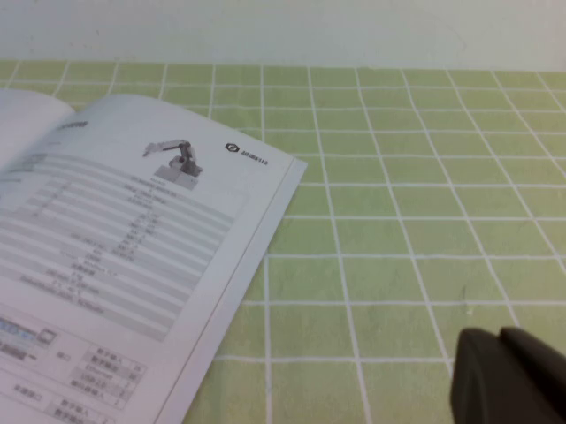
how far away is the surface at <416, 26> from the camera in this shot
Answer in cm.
55.3 centimetres
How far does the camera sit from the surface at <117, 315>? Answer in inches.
12.0 inches
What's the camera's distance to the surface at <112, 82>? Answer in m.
0.507 metres
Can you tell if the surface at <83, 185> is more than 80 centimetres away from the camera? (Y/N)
N
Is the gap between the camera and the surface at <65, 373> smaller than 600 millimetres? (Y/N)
Y
